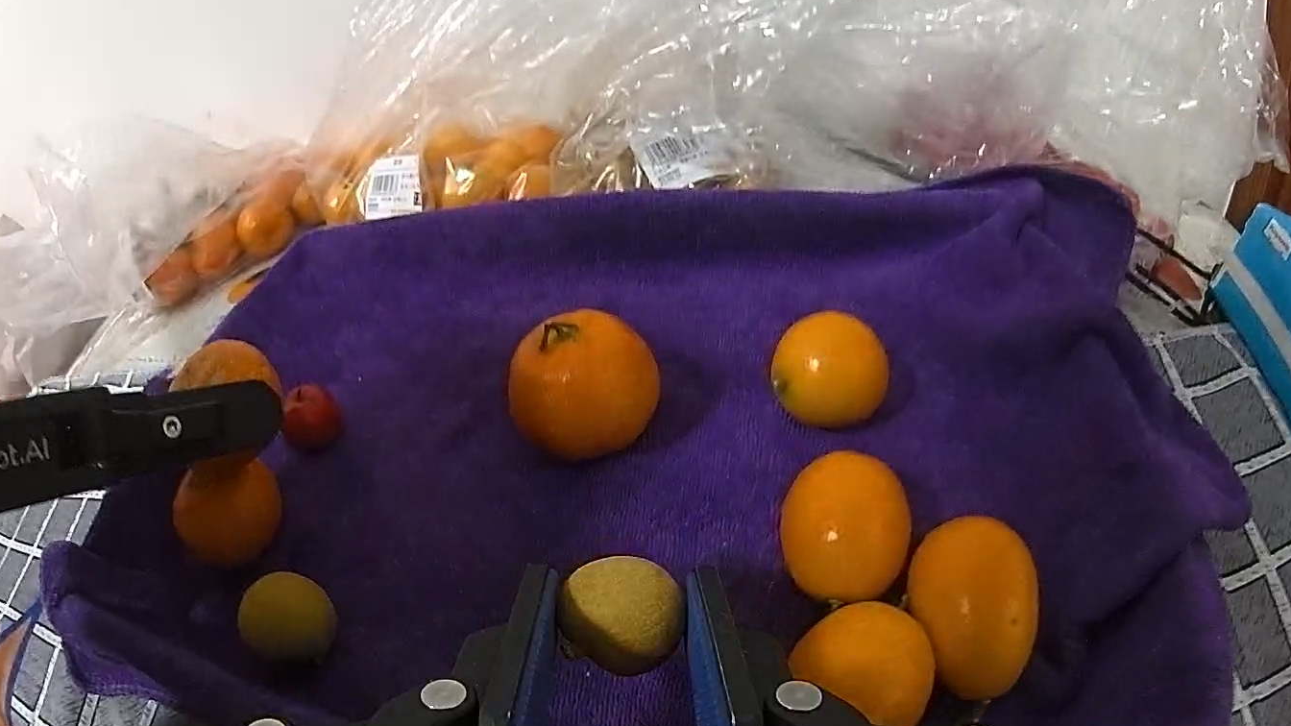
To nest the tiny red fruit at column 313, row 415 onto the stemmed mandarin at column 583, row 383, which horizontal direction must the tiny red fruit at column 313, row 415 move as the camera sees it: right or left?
right
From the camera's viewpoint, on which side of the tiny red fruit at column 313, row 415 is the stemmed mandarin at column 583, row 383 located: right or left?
right
